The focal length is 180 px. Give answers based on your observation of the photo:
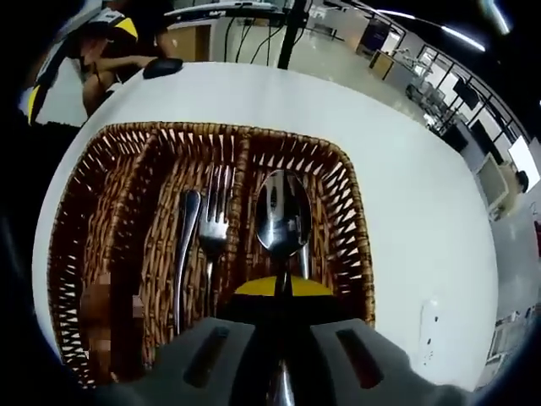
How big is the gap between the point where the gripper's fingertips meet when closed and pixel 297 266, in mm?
14

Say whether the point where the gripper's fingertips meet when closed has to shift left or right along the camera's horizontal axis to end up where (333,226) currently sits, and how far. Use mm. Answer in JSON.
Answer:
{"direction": "right", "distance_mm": 40}

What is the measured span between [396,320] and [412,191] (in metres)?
0.217

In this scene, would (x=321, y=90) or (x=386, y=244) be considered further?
(x=321, y=90)

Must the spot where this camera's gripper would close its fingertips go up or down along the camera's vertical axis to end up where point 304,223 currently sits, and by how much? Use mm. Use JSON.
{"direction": "up", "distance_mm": 35}

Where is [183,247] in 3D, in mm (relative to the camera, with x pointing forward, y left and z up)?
(128, 81, -42)

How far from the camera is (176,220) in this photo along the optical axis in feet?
0.463

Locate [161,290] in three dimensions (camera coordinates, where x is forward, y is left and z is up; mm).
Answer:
(110, 100, -78)

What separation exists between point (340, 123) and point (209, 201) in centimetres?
25.4

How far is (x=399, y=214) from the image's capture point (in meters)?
0.220

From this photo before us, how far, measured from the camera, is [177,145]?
148mm

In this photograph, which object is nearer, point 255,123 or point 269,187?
point 269,187

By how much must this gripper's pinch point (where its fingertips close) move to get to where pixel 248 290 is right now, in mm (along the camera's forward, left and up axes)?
(-37, 29, 2)

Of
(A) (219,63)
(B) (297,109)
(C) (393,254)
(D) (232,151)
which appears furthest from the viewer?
(A) (219,63)

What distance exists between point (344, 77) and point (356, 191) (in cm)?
348.0

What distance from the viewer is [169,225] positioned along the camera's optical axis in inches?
5.41

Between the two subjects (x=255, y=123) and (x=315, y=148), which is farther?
(x=255, y=123)

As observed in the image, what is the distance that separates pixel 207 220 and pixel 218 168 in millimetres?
55

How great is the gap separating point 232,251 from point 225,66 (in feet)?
1.332

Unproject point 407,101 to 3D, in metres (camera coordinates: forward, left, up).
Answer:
(3.214, -3.250, 2.461)

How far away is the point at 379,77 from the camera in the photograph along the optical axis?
331.1cm

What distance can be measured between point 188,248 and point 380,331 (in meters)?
0.219

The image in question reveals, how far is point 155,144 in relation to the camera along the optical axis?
0.132 metres

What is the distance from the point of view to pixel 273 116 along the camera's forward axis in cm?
24.9

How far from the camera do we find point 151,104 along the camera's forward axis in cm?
21.3

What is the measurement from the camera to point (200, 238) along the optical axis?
0.448 ft

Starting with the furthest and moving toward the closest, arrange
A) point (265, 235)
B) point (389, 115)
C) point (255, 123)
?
point (389, 115) > point (255, 123) > point (265, 235)
